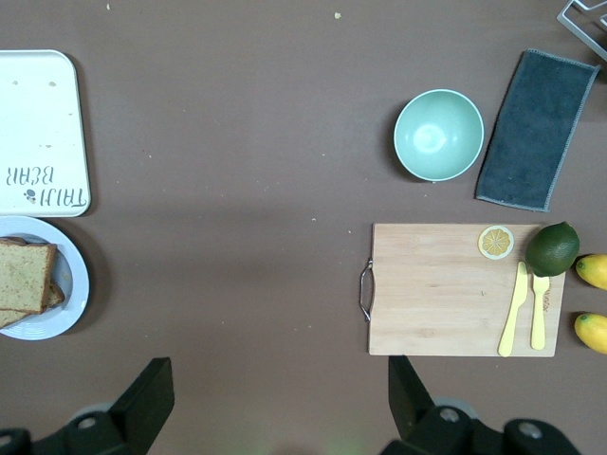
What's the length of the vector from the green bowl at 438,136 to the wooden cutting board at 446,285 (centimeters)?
25.0
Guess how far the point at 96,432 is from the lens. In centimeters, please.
9.9
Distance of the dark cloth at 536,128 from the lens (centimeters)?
58.2
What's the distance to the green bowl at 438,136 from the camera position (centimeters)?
58.2
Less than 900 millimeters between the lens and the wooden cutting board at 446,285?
Yes
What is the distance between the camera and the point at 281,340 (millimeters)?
661
